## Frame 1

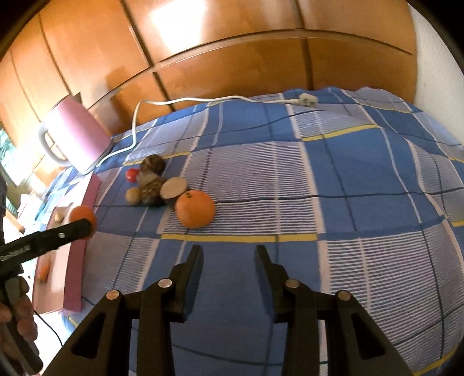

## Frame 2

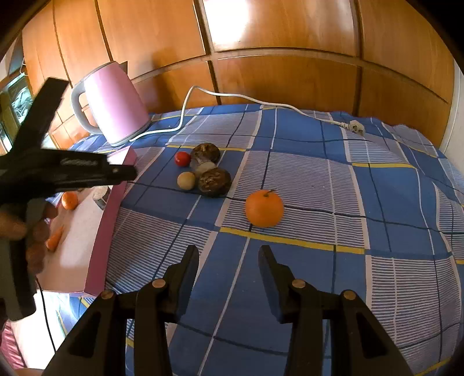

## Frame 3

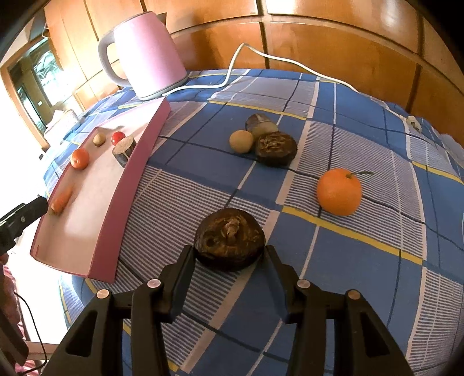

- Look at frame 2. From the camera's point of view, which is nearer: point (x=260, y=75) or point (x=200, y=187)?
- Comparing point (x=260, y=75) and point (x=200, y=187), the smaller distance from the camera belongs to point (x=200, y=187).
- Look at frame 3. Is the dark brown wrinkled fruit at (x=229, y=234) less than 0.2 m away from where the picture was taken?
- Yes
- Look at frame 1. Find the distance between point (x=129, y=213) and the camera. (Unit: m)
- Point (x=129, y=213) lies at roughly 0.233 m from the camera.
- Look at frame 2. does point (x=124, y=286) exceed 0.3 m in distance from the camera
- No
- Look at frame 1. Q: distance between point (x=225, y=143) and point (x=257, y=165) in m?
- The distance separating point (x=225, y=143) and point (x=257, y=165) is roughly 0.079 m.
